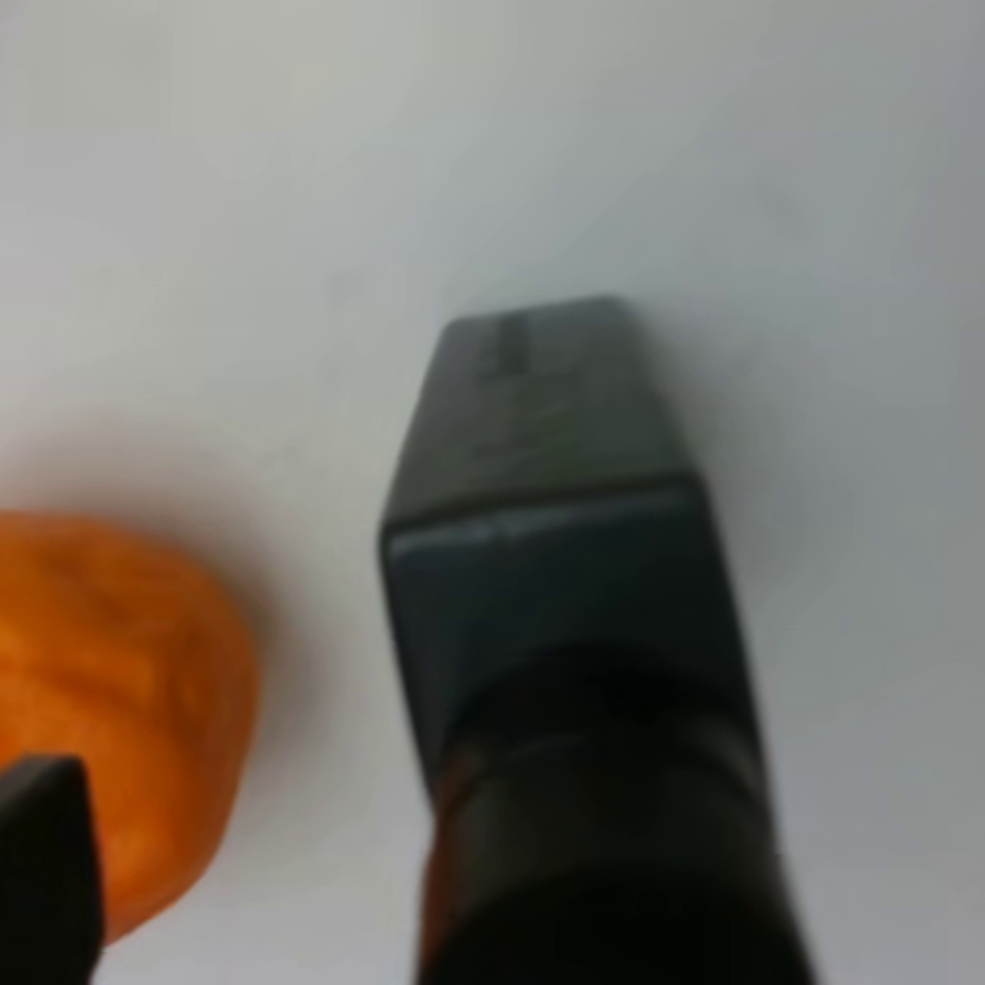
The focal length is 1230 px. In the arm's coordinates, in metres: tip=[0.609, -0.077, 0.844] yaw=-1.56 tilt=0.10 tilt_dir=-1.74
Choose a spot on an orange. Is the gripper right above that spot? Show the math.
Orange: at (58, 635)
Spot straight below the gripper: (518, 435)
Offset right in the image ≈ -0.070 m
Offset up in the image ≈ -0.012 m
Image right, in the arm's axes = (cos(yaw), sin(yaw)) = (cos(-1.56), sin(-1.56)) = (0.011, -1.000)
Image up, in the arm's axes = (-sin(yaw), cos(yaw)) = (1.000, 0.011)
Move = offset right × image right + offset up × image up = -0.070 × (0.011, -1.000) + (-0.012) × (1.000, 0.011) = (-0.013, 0.070) m
Target = tip + move = (0.609, -0.077) + (-0.013, 0.070) = (0.596, -0.007) m
Length of the move = √((-0.013)² + 0.070²) = 0.071 m
Lined up (within 0.02 m)? 0.071 ≥ 0.02, so no
